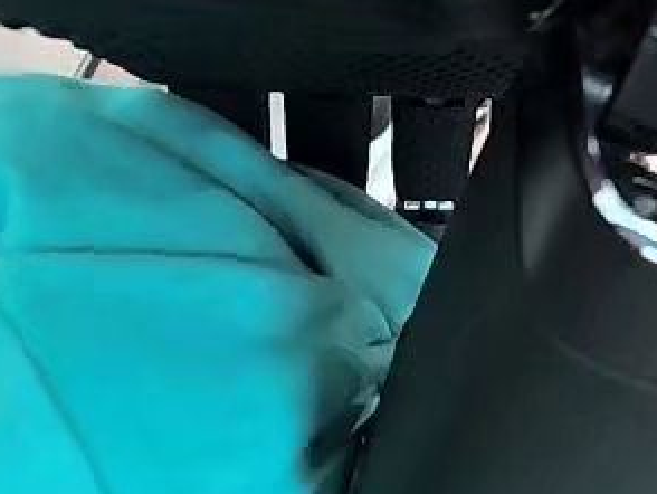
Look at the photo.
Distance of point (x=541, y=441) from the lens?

Looks like 6.8 cm.

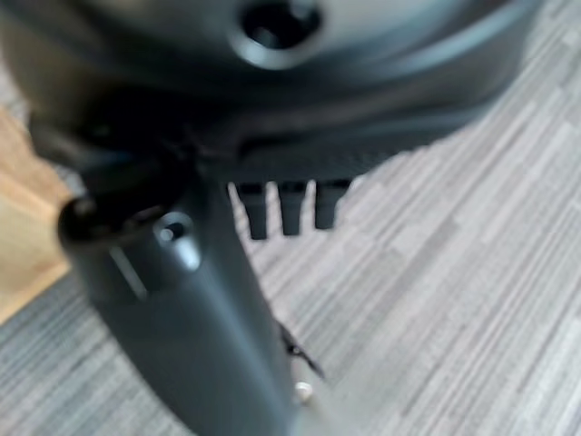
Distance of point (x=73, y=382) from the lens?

Looks like 48.1 cm.

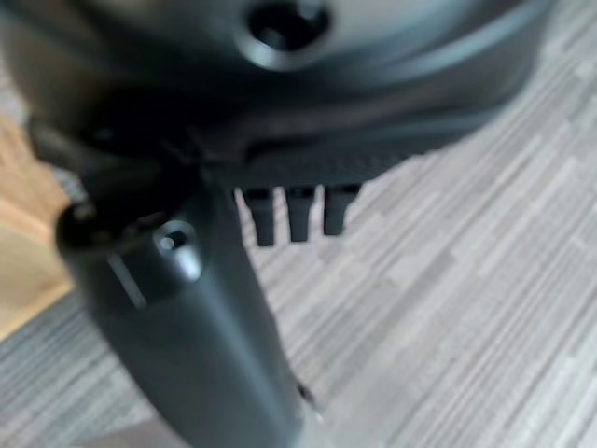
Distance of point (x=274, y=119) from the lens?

Looks like 5.5 cm.

